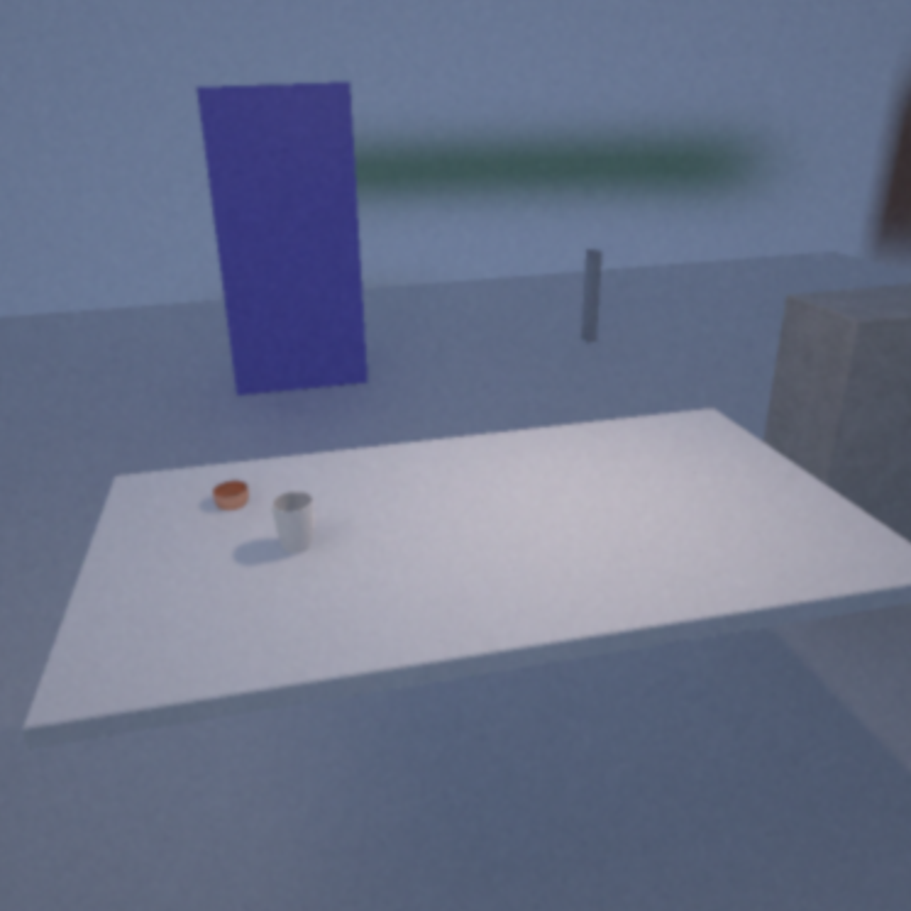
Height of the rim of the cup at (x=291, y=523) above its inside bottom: 65 mm
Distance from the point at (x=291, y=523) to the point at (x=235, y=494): 207 mm
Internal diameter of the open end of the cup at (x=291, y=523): 51 mm
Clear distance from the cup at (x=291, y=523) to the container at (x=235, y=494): 114 mm
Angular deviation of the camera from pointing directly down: 63°
